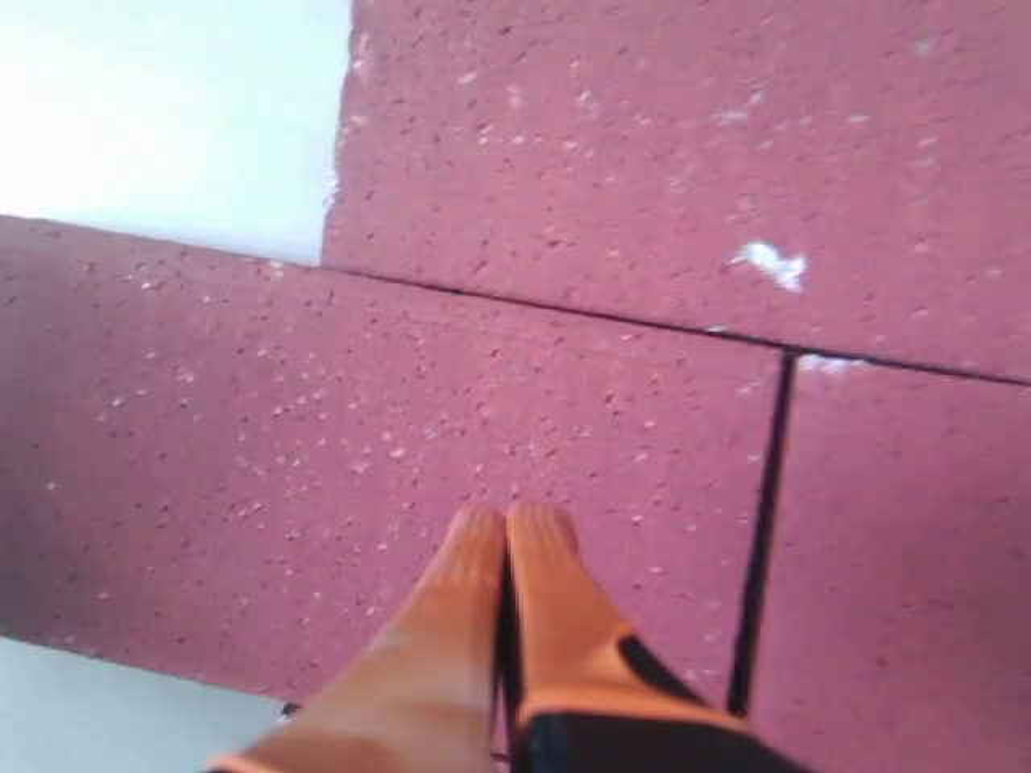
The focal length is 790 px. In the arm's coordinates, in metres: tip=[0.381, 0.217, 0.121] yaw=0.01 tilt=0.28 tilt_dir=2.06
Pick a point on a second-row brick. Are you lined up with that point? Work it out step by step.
Second-row brick: at (401, 435)
Spot straight below the gripper: (549, 440)
Offset right in the picture ≈ -0.039 m
Offset up in the picture ≈ -0.001 m
Picture right, in the arm's axes = (cos(yaw), sin(yaw)) = (cos(0.01), sin(0.01)) = (1.000, 0.010)
Picture up, in the arm's axes = (-sin(yaw), cos(yaw)) = (-0.010, 1.000)
Move = offset right × picture right + offset up × picture up = -0.039 × (1.000, 0.010) + (-0.001) × (-0.010, 1.000) = (-0.039, -0.001) m
New position = tip + move = (0.381, 0.217) + (-0.039, -0.001) = (0.342, 0.216) m
Distance to move = √((-0.039)² + (-0.001)²) = 0.039 m
Lined up (within 0.02 m)? 0.039 ≥ 0.02, so no
